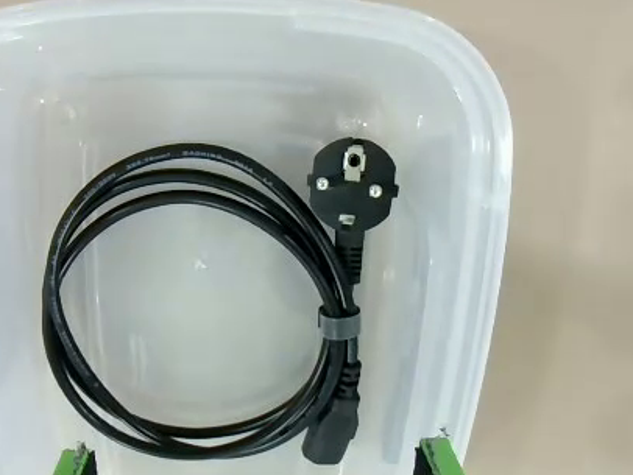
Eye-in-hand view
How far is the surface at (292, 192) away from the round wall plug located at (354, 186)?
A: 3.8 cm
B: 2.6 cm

A

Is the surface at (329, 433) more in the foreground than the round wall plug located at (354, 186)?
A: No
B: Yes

A

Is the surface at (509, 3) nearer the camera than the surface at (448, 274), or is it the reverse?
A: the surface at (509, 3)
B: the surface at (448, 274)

B

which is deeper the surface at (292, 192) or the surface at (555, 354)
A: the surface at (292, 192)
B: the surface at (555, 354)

B

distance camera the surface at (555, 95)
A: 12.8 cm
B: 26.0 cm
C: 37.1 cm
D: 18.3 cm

B

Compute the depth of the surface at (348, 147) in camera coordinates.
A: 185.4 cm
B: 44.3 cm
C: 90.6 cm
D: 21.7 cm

D

